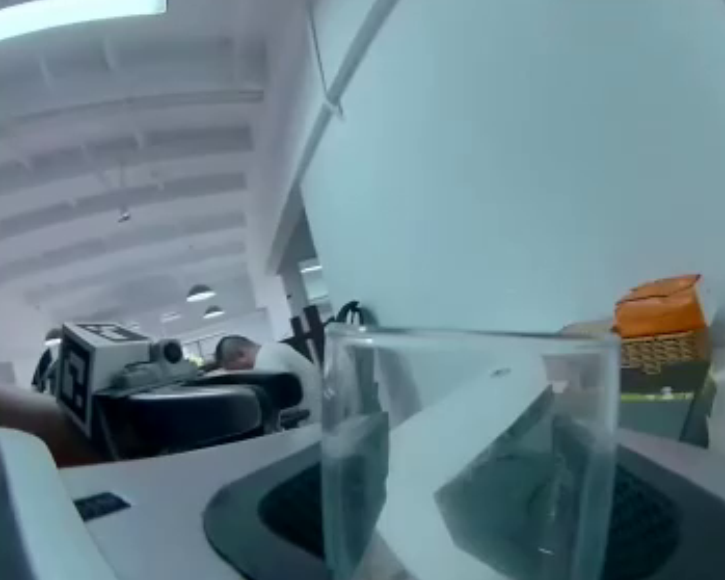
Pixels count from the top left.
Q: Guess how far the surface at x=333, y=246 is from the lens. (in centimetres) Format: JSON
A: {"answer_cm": 196.6}
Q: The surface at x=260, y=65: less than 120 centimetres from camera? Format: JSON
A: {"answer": false}
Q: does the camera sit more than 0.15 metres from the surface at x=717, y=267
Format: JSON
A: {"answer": true}
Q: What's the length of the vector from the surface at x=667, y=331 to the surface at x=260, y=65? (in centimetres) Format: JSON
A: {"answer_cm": 336.9}
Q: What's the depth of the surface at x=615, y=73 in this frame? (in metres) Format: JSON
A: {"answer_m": 0.369}
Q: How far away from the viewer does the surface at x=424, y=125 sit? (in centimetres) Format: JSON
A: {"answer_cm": 92.4}
